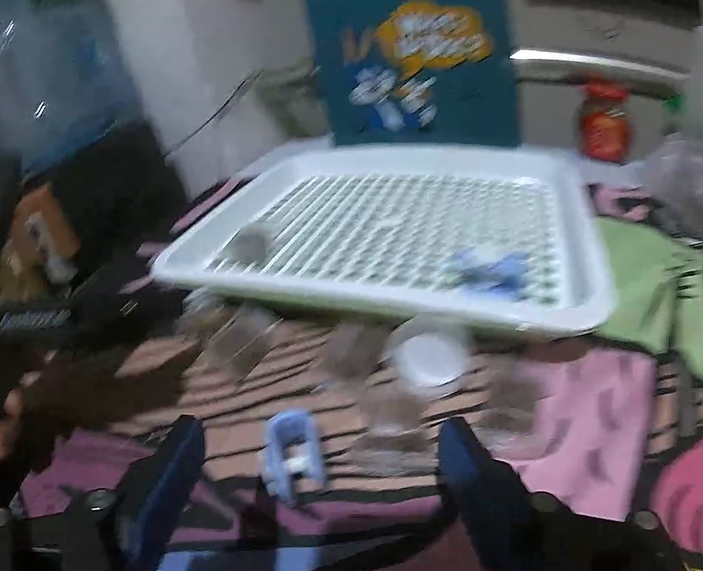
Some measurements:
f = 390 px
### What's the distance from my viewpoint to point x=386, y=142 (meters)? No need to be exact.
Around 0.50 meters

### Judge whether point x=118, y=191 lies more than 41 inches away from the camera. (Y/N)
N

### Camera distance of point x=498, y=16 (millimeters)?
Around 348 millimeters

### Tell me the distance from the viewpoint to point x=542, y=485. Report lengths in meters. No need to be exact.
Around 0.13 meters

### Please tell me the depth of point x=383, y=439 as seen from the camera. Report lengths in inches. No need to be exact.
Around 6 inches

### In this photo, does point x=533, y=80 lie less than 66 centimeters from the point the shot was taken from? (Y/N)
Y

